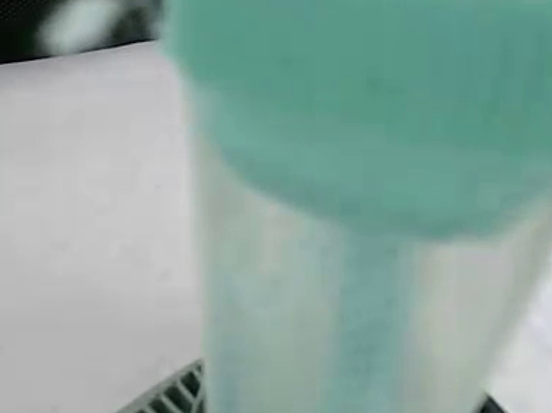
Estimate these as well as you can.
(1) camera to the spot at (9, 159) distance pls
A. 139 mm B. 355 mm C. 222 mm
Solution: B
(2) Is the spot at (46, 35) more distant from the camera than 900 mm?
A. Yes B. No
Solution: B
(3) Distance of the spot at (139, 90) from the lens?
A. 2848 mm B. 1488 mm C. 406 mm D. 778 mm
Solution: C
(4) what depth is the spot at (3, 221) at
A. 154 mm B. 321 mm
Solution: B
(5) distance from camera to the spot at (16, 20)?
A. 703 mm B. 271 mm C. 168 mm D. 436 mm
Solution: D
(6) What's the distance to the spot at (57, 35) from the camera position?
A. 295 mm B. 444 mm
Solution: B
(7) Say the depth of the spot at (155, 231).
A. 158 mm B. 318 mm
Solution: B
